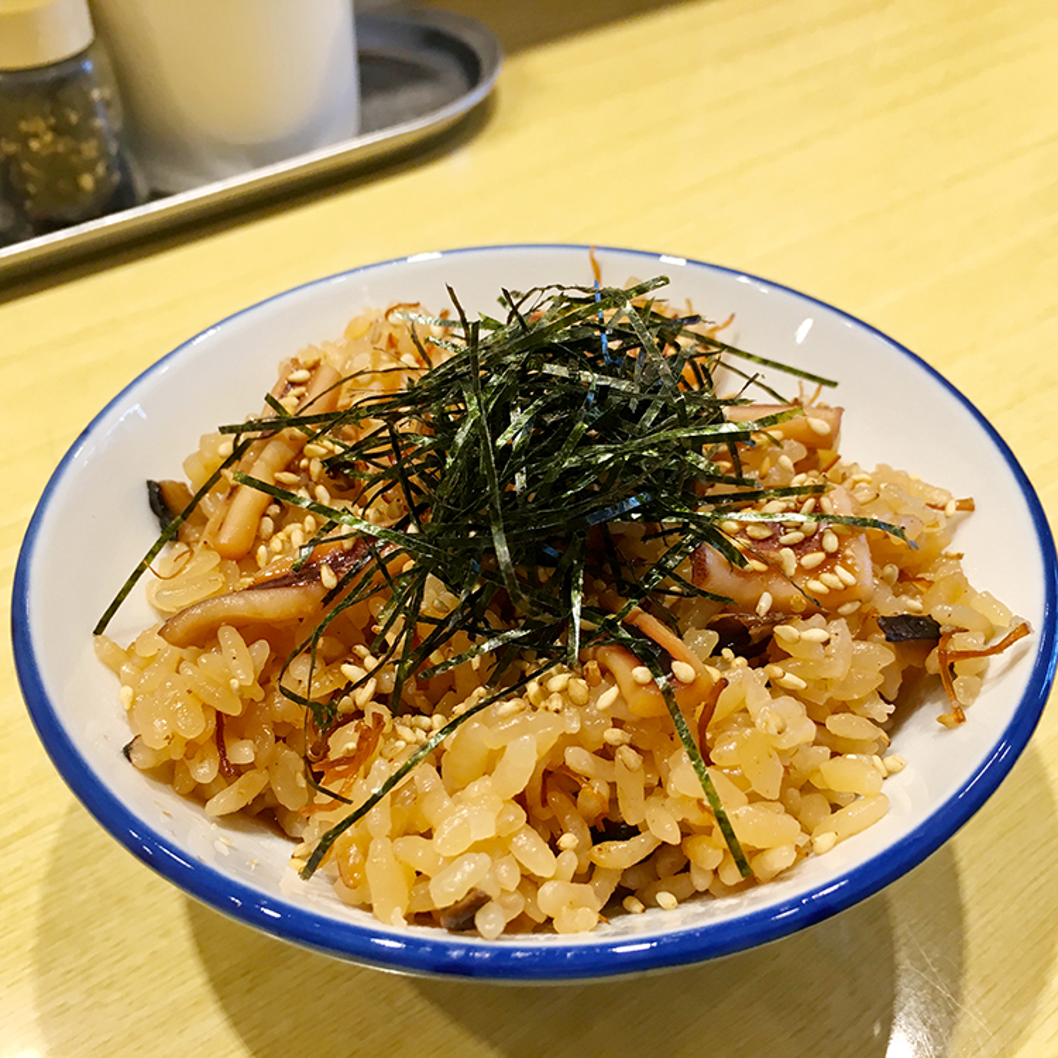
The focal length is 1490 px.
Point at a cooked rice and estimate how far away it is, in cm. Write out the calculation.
Position in the image: (570, 735)
Edge pixels: (133, 728), (979, 679)
Apparent size = √((979 − 133)² + (728 − 679)²) = 847 px
Real size ≈ 10.0 cm
Distance = focal length × real size / apparent size = 1490 × 10.0 / 847 = 17.6 cm
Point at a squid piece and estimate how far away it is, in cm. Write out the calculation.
Position in the image: (263, 600)
Edge pixels: (162, 638), (366, 553)
Apparent size = √((366 − 162)² + (638 − 553)²) = 221 px
Real size ≈ 2.7 cm
Distance = focal length × real size / apparent size = 1490 × 2.7 / 221 = 18.2 cm
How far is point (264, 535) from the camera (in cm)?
20.0
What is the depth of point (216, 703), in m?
0.177
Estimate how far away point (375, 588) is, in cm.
18.4
